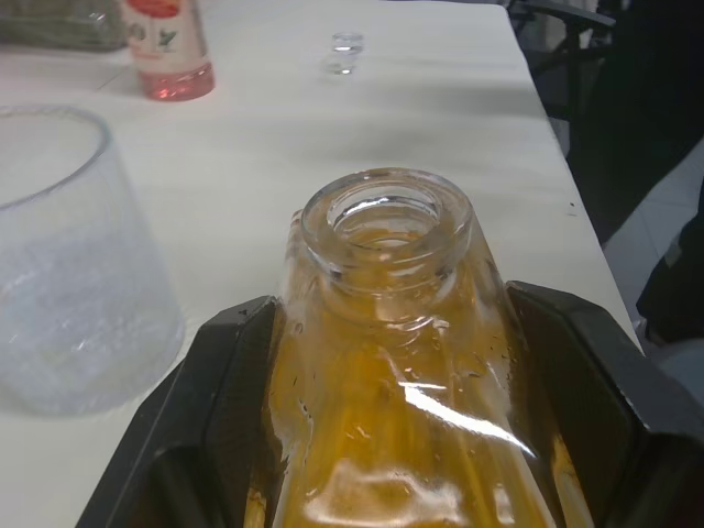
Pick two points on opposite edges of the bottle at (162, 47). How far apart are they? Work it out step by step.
True span ≈ 6.0 cm
Endpoints: (133, 55), (204, 38)
Span in the image = √((204 − 133)² + (55 − 38)²) = 73 px
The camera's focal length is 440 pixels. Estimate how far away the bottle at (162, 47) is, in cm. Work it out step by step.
Depth = focal length × true span / span in the image = 440 × 6.0 / 73 = 36.2 cm
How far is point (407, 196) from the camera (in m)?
0.10
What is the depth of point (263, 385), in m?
0.08
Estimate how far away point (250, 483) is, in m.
0.07
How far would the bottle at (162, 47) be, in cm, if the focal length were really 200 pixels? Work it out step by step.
Depth = focal length × true span / span in the image = 200 × 6.0 / 73 = 16.4 cm
